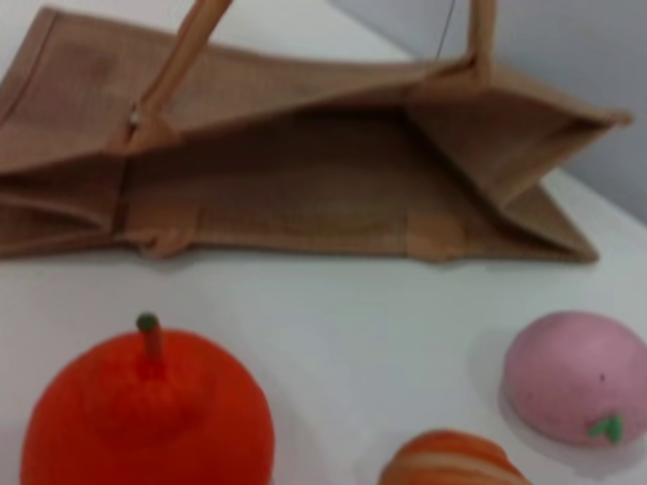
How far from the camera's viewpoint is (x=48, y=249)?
320 millimetres

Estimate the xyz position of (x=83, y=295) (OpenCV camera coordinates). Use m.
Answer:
(-0.122, 0.026, 0.305)

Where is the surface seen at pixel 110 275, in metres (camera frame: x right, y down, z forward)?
(-0.114, 0.016, 0.319)

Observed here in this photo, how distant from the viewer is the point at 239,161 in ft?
1.31

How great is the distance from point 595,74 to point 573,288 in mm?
205

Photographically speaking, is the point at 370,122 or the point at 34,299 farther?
the point at 370,122

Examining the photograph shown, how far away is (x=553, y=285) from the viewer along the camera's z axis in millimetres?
374

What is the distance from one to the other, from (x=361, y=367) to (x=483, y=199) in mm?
166

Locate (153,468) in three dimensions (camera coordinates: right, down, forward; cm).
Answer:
(-5.3, 6.7, 18.5)

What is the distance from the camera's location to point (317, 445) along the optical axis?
0.26 metres

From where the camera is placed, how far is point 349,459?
261 millimetres

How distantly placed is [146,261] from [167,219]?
1.05 inches

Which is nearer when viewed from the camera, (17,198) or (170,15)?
(17,198)

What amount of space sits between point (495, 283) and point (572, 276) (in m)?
0.06

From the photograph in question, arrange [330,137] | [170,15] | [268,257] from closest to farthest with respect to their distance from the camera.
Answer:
[268,257] < [330,137] < [170,15]

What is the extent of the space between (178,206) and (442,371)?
173mm

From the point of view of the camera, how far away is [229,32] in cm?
57.4

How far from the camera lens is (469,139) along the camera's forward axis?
40.8cm

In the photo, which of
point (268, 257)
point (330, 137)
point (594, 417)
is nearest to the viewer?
point (594, 417)

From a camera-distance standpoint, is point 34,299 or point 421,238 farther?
point 421,238

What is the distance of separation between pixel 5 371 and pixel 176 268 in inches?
3.77

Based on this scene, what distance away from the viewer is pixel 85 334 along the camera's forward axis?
287mm

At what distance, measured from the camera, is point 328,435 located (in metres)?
0.27
